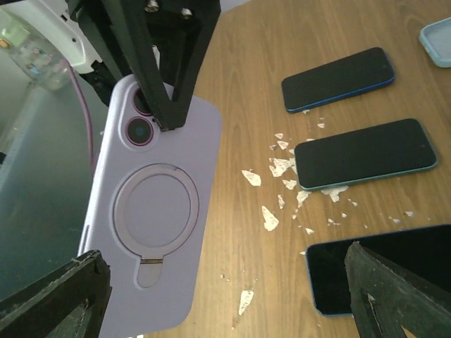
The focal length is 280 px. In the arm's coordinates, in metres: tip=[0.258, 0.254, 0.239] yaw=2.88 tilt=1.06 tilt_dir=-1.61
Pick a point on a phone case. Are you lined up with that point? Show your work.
Phone case: at (151, 211)
Going straight down, the gripper lands at: (315, 313)
Error right in the picture: about -0.058 m
Error up in the picture: about 0.041 m
Picture right, in the arm's axes = (cos(yaw), sin(yaw)) = (cos(2.88), sin(2.88)) = (-0.966, 0.259)
Picture up, in the arm's axes = (-sin(yaw), cos(yaw)) = (-0.259, -0.966)
Move = error right * picture right + error up * picture up = -0.058 * (-0.966, 0.259) + 0.041 * (-0.259, -0.966) = (0.045, -0.055) m
Target = tip + move = (0.258, 0.254) + (0.045, -0.055) = (0.303, 0.199) m
Length of the move = sqrt(0.045^2 + (-0.055)^2) = 0.071 m
Lined up (within 0.02 m)? 0.071 >= 0.02, so no
